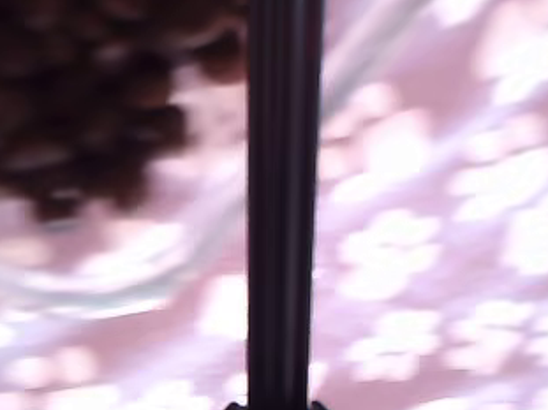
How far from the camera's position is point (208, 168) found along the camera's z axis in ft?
0.64

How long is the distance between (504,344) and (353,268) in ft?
0.29

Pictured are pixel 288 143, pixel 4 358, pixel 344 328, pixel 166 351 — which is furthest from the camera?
pixel 344 328

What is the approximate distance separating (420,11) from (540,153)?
7.2 centimetres

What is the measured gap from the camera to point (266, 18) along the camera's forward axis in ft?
0.29

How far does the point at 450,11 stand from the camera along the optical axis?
20.2 centimetres

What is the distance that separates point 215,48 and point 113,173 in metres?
0.03

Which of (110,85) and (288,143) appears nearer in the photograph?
(288,143)

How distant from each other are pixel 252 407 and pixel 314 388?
0.16 meters

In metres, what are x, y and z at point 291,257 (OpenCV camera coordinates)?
(0.002, 0.007, 0.098)

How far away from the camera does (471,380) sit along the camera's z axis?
29.5 cm

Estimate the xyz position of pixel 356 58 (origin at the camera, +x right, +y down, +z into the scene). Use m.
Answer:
(0.020, -0.035, 0.197)

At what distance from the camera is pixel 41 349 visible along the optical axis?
0.659 feet

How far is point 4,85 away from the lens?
11.4 cm

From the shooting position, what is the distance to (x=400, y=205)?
0.756 feet

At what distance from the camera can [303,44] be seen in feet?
0.29

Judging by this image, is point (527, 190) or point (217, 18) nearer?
point (217, 18)

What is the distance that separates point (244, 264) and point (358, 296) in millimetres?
46

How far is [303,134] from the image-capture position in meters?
0.09

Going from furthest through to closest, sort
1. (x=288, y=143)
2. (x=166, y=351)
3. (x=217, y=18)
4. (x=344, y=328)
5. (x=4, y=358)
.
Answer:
(x=344, y=328) > (x=166, y=351) > (x=4, y=358) > (x=217, y=18) > (x=288, y=143)

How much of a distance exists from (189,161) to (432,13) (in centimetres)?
7.0

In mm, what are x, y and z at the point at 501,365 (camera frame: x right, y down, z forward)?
(85, 60, 298)

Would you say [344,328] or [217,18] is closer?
[217,18]
